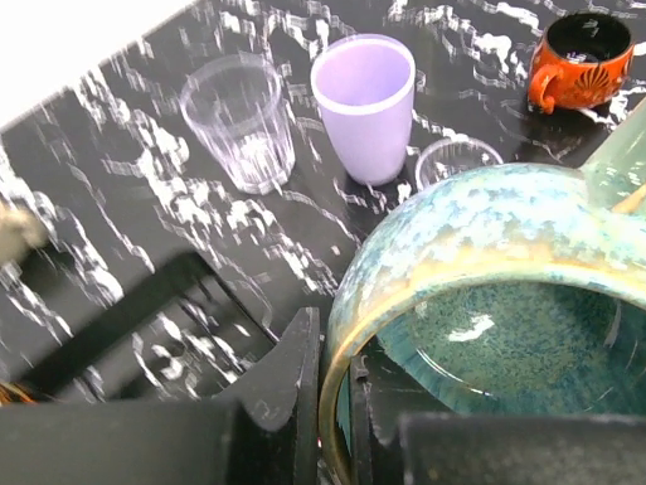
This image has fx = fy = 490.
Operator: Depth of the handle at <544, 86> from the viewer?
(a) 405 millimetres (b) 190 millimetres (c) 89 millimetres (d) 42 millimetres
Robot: (a)
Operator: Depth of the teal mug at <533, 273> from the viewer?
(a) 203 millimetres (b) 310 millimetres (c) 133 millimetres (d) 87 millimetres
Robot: (d)
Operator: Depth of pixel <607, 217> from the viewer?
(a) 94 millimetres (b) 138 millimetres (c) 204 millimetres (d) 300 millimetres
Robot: (a)
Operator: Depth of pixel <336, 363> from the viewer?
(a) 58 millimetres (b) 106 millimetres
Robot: (b)
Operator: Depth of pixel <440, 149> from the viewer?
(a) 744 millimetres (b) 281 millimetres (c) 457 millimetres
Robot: (c)
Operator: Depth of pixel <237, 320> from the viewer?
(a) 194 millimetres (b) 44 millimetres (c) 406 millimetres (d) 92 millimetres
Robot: (c)
